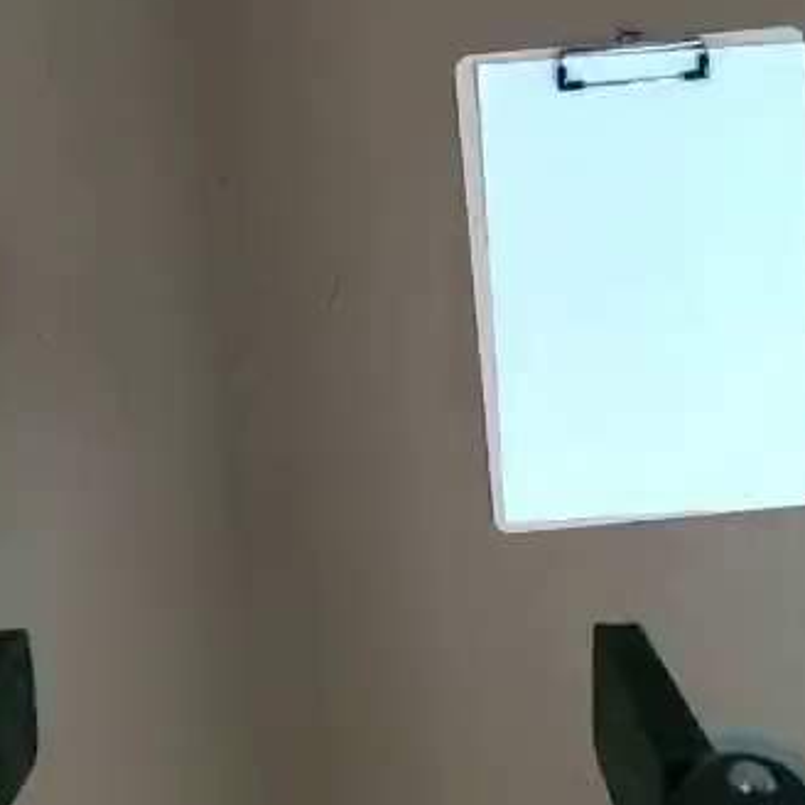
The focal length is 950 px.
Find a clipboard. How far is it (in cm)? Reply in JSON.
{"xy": [641, 170], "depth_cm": 61.1}
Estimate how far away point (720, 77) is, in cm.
60.7
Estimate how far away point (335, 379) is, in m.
0.619
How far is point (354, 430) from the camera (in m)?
0.621
